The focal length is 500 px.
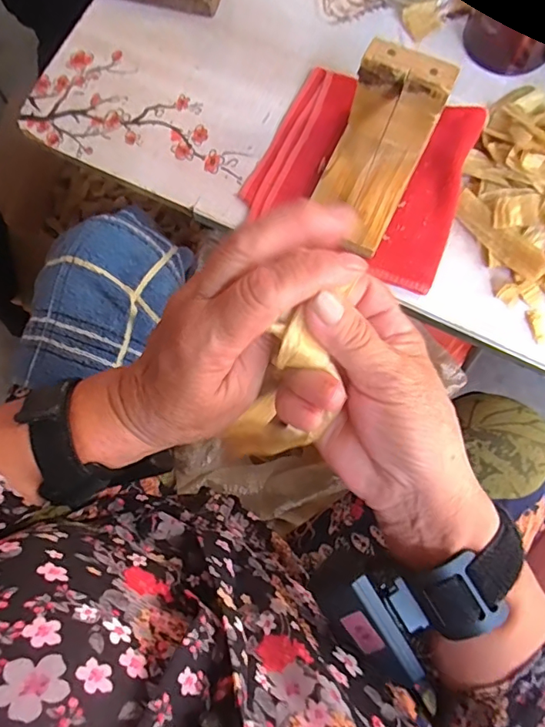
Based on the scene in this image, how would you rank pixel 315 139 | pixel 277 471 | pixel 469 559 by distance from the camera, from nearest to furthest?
pixel 469 559, pixel 315 139, pixel 277 471

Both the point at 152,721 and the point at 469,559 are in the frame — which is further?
the point at 469,559

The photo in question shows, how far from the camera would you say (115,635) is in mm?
184

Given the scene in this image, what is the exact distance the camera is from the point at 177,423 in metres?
0.242

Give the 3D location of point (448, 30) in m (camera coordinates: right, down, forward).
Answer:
(0.153, -0.289, 0.430)

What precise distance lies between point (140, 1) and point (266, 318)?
1.347 feet

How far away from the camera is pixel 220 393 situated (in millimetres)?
230

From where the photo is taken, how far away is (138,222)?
1.436ft

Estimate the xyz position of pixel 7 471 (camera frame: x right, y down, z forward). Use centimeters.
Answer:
(-13.5, 5.5, 25.3)

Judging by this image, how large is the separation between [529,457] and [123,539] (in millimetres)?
276

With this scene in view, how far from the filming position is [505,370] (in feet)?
2.857

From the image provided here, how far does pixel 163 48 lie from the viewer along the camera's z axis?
434mm

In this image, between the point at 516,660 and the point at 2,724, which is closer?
the point at 2,724

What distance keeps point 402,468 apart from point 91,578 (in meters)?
0.143

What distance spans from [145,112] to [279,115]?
113mm

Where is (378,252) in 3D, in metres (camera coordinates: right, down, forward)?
(0.079, -0.083, 0.371)

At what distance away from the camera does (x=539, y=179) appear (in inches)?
14.28

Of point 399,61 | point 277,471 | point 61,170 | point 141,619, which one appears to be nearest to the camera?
point 141,619

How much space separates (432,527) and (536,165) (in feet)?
0.916

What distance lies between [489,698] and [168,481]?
0.304 metres

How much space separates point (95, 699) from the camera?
16.1 centimetres

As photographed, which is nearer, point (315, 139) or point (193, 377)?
point (193, 377)

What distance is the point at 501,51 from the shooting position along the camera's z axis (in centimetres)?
40.4
